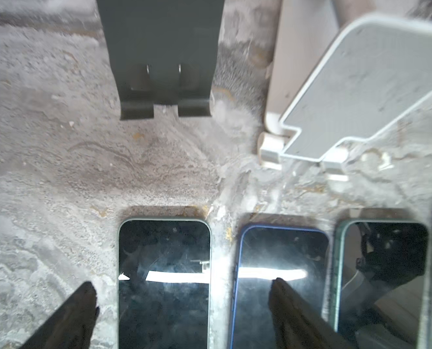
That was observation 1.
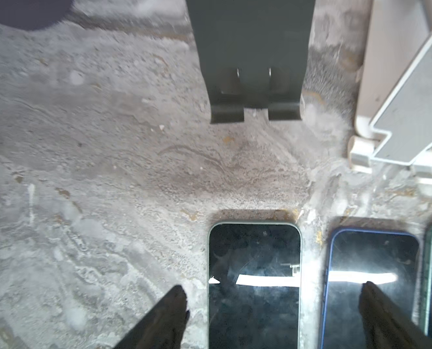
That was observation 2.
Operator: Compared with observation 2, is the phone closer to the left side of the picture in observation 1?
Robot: Yes
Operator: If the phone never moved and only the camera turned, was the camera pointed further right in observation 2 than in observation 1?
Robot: No
